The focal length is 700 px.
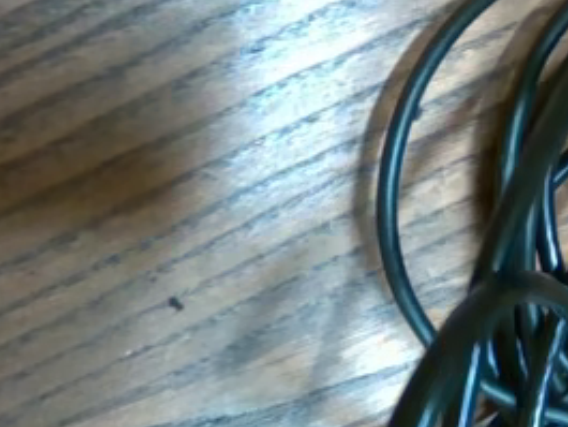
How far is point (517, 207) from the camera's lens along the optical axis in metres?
0.13

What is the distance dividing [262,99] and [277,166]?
0.041ft

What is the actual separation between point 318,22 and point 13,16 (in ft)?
0.17

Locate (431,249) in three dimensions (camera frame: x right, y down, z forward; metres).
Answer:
(0.031, 0.008, 0.144)

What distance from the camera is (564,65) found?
0.14 meters

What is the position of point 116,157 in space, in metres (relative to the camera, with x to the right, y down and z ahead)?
(-0.029, -0.009, 0.130)

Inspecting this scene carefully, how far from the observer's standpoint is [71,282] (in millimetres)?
132

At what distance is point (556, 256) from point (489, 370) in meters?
0.03

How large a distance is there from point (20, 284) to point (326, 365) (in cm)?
6.0

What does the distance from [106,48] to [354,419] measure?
8.8 cm

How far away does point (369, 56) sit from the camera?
13.4 centimetres

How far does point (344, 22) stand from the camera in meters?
0.13

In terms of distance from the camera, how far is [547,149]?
0.13 meters

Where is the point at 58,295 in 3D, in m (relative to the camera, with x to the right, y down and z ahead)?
(-0.040, 0.015, 0.132)

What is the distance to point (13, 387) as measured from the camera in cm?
13.4

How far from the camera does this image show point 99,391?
0.449 feet

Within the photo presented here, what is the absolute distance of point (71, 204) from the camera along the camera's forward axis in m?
0.13

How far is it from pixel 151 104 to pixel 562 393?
0.10 metres
